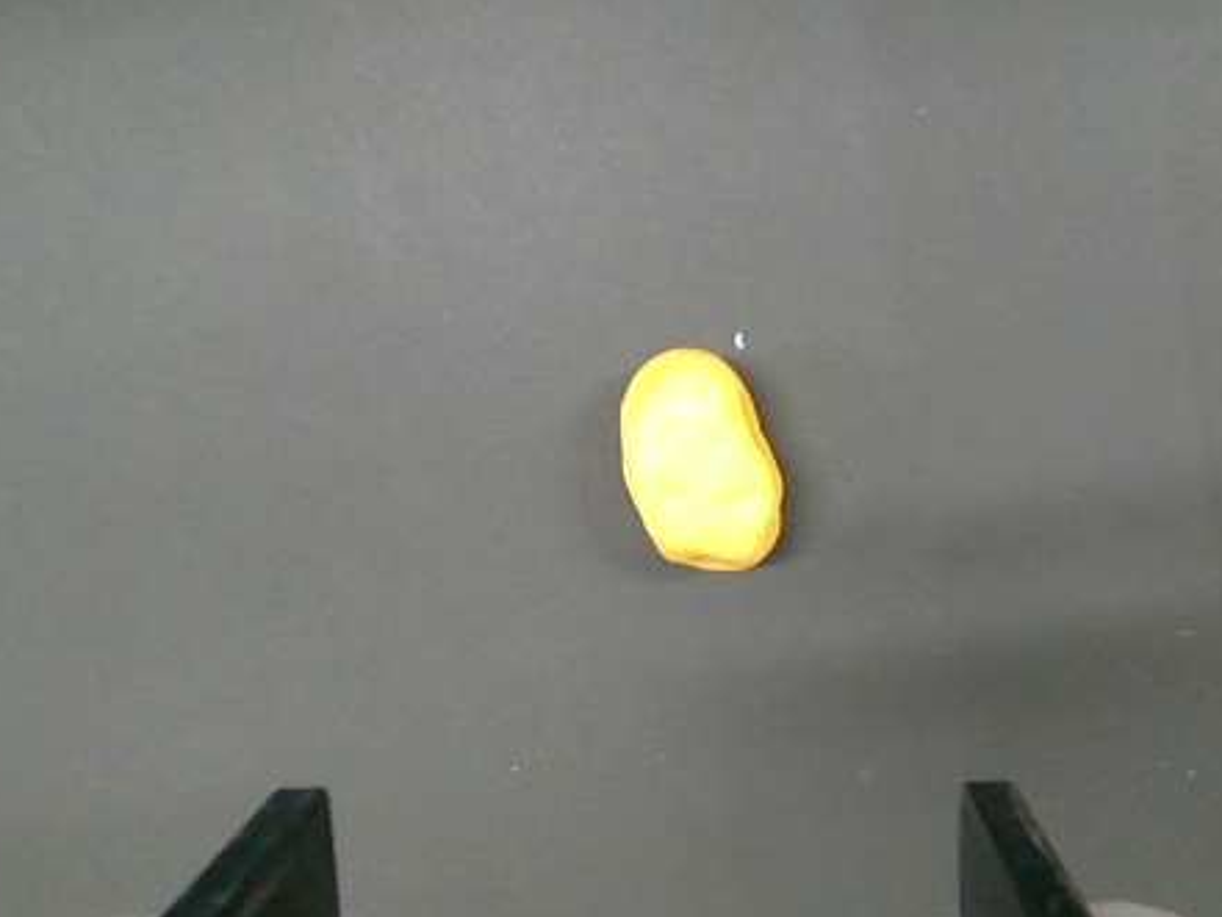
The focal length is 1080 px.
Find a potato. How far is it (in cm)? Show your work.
Position in the image: (702, 464)
Edge pixels: (655, 354), (738, 569)
Size in the image = sqrt((738 - 655)^2 + (569 - 354)^2) = 230 px
Real size: about 9.2 cm
Distance from the camera = focal length * real size / size in the image = 1080 * 9.2 / 230 = 43.2 cm
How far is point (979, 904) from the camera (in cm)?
14.0
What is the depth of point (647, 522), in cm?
43.2
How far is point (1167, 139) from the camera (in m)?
0.449
